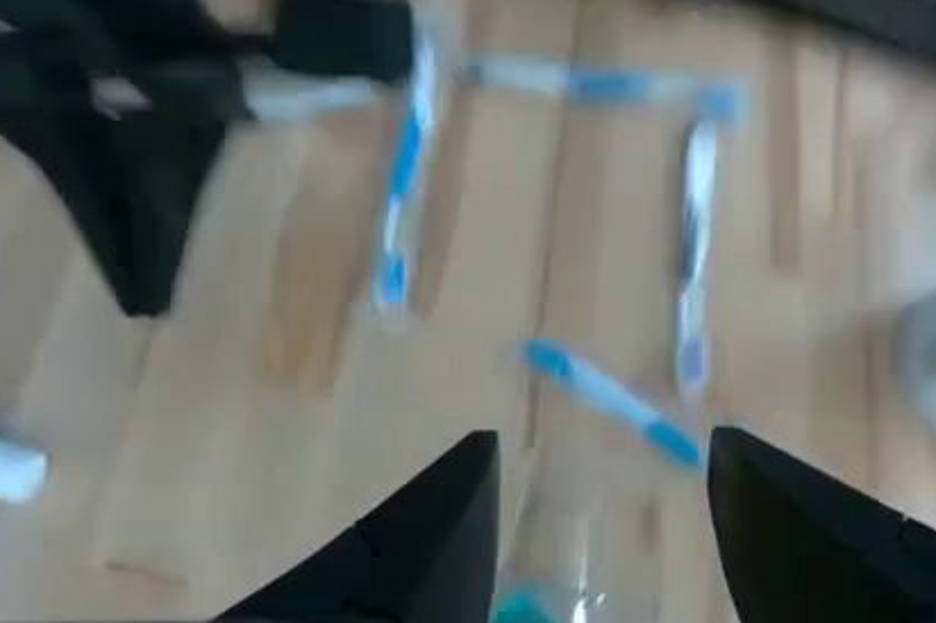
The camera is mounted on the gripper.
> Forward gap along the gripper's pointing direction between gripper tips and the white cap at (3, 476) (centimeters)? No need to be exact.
The white cap at (3, 476) is 16 cm ahead.
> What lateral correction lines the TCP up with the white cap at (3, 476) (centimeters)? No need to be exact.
About 23 cm left, I think.
